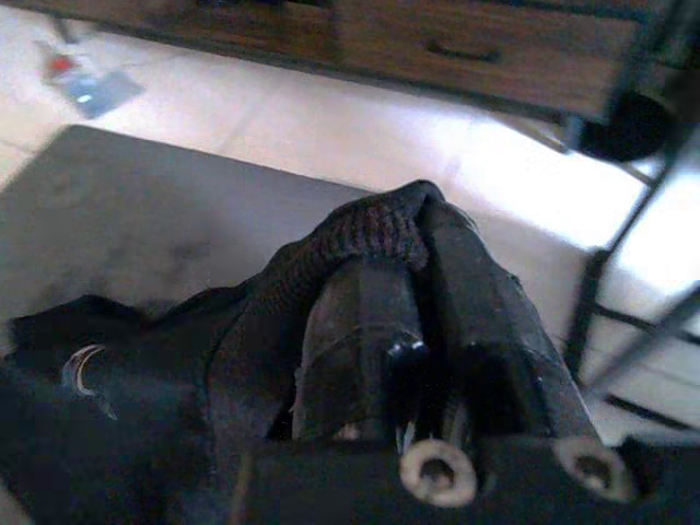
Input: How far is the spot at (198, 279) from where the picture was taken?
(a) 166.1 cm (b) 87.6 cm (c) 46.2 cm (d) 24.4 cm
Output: (c)
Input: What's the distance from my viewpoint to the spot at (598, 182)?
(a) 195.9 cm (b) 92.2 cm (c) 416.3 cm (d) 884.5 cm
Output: (b)
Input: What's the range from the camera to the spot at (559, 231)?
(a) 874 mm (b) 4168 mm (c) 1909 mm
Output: (a)
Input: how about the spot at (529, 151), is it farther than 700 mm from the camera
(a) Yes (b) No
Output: (a)
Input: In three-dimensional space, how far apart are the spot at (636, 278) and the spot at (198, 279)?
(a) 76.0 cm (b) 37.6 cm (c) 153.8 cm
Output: (a)
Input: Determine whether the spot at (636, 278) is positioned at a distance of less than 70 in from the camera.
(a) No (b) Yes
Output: (b)
